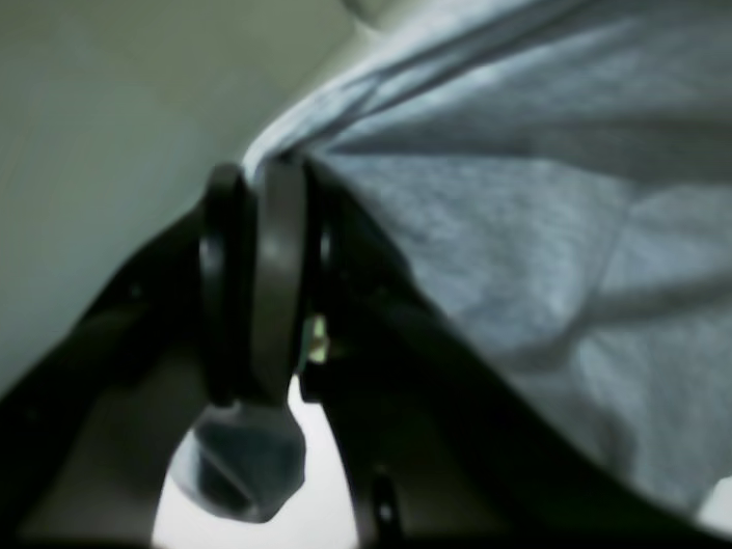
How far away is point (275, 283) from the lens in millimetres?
94

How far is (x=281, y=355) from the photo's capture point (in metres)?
0.099

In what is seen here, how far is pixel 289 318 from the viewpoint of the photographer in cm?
9.7

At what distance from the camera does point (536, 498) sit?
5.9 cm

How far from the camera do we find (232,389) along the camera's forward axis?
0.333ft
